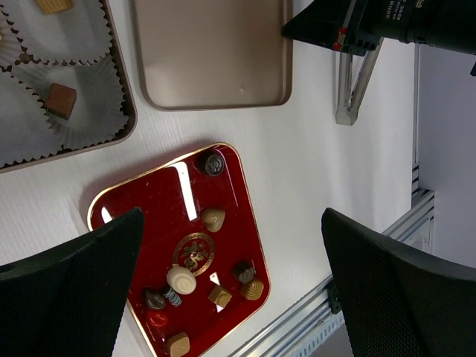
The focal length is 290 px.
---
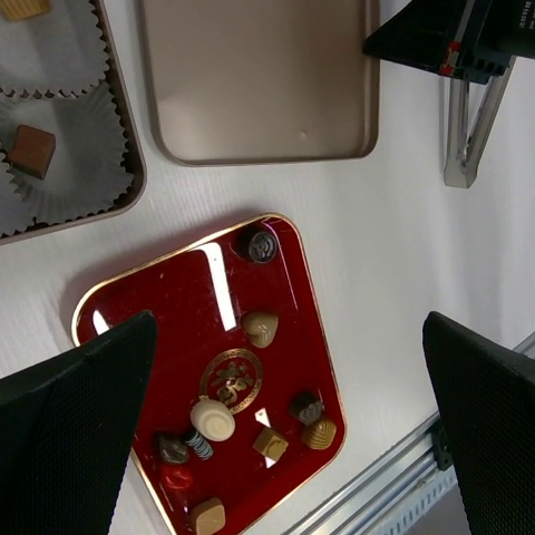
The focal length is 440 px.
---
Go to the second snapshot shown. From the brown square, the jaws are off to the right as seen in the photo.
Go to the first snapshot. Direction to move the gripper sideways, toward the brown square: left.
